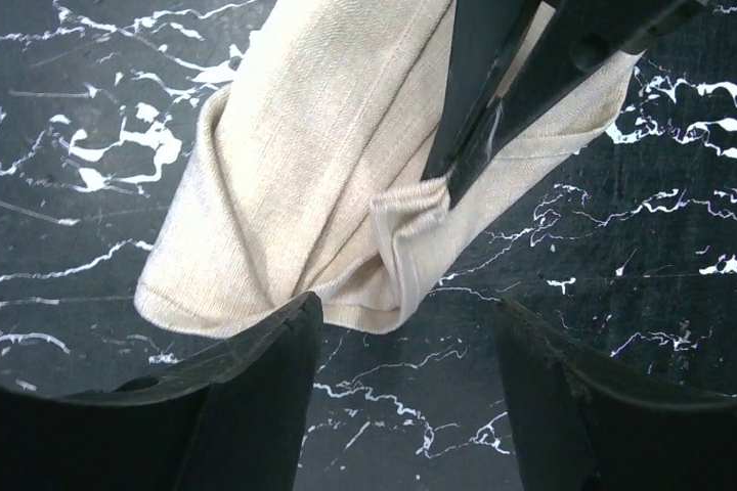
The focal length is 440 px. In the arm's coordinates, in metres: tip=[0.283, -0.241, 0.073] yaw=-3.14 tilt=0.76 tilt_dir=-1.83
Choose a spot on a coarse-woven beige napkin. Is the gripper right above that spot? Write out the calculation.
Coarse-woven beige napkin: pixel (307, 212)
Going straight down, the gripper lands at: (395, 290)
Error right in the picture ≈ -0.031 m
Error up in the picture ≈ 0.028 m
Picture right, in the arm's axes = (cos(yaw), sin(yaw)) = (cos(-3.14), sin(-3.14)) = (-1.000, -0.002)
Picture up, in the arm's axes = (-sin(yaw), cos(yaw)) = (0.002, -1.000)
Move = error right × picture right + error up × picture up = -0.031 × (-1.000, -0.002) + 0.028 × (0.002, -1.000) = (0.031, -0.028) m
New position = tip + move = (0.283, -0.241) + (0.031, -0.028) = (0.314, -0.269) m
Distance to move = √(0.031² + (-0.028)²) = 0.042 m
Lined up (within 0.02 m)? 0.042 ≥ 0.02, so no
